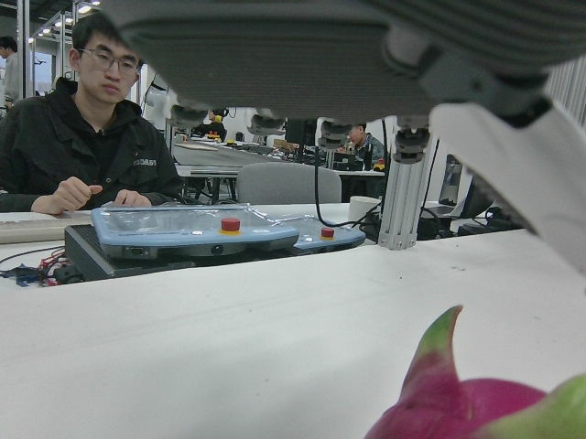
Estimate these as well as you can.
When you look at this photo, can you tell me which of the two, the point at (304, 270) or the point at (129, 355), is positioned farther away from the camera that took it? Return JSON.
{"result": "point at (304, 270)"}

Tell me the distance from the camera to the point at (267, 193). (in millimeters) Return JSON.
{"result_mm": 1487}

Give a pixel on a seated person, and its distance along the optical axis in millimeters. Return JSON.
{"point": [82, 137], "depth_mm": 1209}

